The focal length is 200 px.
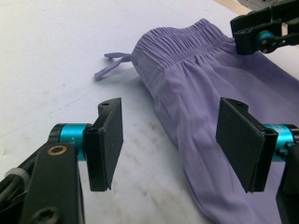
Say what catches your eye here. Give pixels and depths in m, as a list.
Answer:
- drawstring (111, 67): 0.199 m
- garment (197, 84): 0.188 m

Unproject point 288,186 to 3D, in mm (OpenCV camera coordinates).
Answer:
(48, 26, 69)

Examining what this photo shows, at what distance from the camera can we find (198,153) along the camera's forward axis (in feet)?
0.47

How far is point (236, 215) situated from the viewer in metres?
0.12

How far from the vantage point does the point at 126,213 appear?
124 mm

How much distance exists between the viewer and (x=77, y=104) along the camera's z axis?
0.17 metres

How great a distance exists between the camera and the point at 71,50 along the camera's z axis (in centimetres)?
21.4

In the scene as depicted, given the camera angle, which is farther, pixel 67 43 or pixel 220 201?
pixel 67 43

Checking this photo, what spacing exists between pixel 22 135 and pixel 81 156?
0.09 m

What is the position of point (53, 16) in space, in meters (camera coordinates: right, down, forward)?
(-0.118, -0.118, 0.250)

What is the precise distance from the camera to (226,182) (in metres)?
0.13

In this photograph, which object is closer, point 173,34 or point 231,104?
point 231,104

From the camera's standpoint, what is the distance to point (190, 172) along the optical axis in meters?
0.13

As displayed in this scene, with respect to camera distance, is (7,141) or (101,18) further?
(101,18)

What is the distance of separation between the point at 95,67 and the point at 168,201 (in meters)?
0.14

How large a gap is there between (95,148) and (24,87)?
0.436 feet

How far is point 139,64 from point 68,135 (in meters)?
0.12

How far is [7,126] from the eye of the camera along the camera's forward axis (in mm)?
146
